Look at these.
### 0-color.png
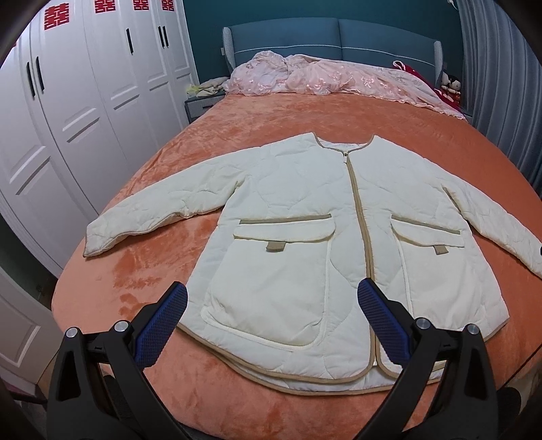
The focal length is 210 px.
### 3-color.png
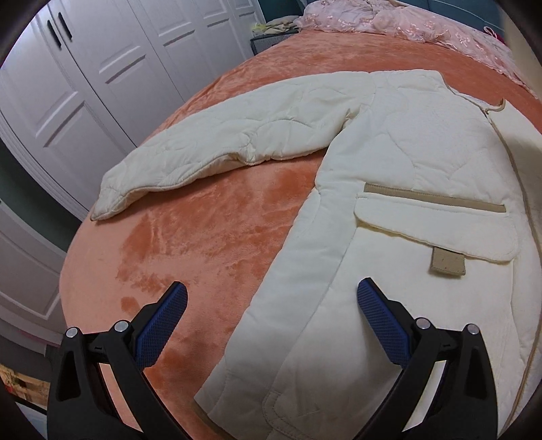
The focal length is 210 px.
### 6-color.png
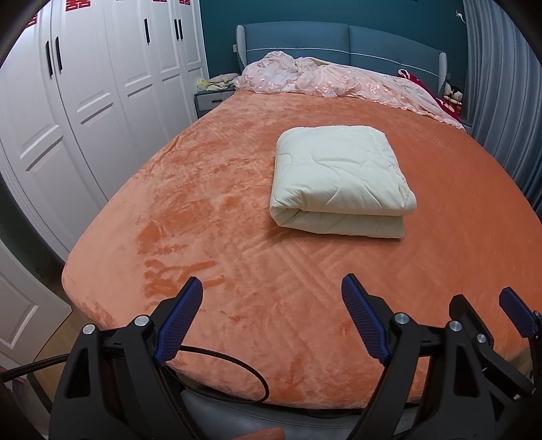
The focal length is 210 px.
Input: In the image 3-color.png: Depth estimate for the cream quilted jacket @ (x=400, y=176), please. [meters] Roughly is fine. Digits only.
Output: 0.15
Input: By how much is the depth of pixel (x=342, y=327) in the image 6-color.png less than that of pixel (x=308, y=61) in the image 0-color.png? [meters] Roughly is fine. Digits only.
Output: 0.91
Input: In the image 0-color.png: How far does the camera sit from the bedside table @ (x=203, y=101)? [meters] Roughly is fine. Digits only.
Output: 1.56
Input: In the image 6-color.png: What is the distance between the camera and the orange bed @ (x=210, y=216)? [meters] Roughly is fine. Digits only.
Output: 0.41
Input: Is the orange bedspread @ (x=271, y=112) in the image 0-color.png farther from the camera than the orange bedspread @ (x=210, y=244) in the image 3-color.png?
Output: Yes
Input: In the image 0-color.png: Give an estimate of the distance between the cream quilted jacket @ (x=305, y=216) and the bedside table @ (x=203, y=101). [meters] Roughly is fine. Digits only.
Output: 1.72
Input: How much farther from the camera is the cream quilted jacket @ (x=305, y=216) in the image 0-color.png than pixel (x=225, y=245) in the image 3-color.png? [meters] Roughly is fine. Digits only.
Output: 0.16
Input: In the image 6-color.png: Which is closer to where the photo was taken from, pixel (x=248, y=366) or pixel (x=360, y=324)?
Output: pixel (x=360, y=324)
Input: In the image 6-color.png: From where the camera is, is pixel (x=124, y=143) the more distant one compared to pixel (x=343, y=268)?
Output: Yes
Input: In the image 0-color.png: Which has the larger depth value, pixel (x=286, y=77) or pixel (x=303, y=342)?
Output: pixel (x=286, y=77)
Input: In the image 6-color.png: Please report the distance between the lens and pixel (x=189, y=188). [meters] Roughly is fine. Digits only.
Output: 0.48
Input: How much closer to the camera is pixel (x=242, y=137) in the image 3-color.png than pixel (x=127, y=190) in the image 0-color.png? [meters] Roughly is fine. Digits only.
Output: 0.29
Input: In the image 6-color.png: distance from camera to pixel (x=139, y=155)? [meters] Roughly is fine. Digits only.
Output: 1.16
